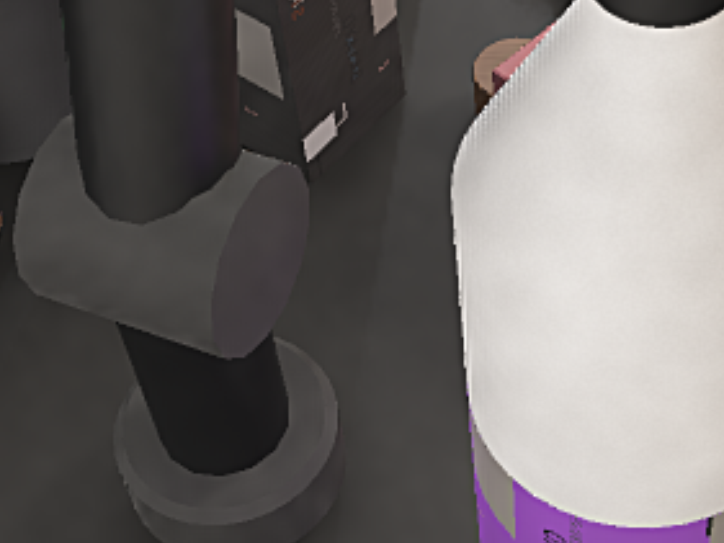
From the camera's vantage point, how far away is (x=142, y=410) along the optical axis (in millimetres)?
568

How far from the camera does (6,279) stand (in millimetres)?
655

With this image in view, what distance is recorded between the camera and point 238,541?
552 millimetres

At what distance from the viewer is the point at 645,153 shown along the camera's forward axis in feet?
1.017

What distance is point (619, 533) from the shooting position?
392mm

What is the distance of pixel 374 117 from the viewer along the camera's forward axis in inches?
26.90

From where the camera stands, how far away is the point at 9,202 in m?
0.680

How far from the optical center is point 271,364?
0.527m

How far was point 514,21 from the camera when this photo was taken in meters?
0.717
